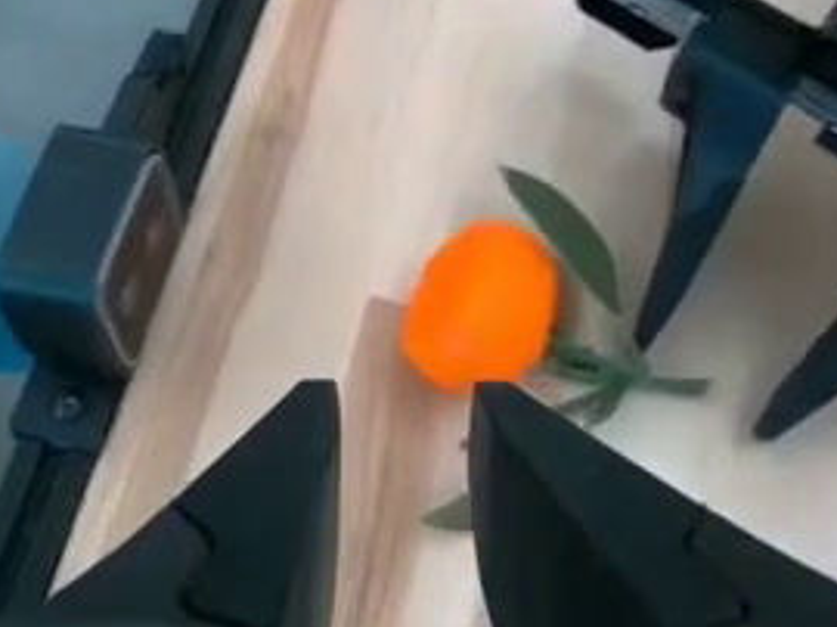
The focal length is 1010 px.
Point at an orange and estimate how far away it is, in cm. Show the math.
Pixel: (478, 321)
Opposite edges: (451, 388), (518, 228)
Size in the image = √((518 − 451)² + (388 − 228)²) = 173 px
Real size ≈ 4.2 cm
Distance = focal length × real size ÷ size in the image = 1010 × 4.2 ÷ 173 = 24.5 cm
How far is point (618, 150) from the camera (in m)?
0.300
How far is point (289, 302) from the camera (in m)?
0.271
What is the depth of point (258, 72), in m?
0.306
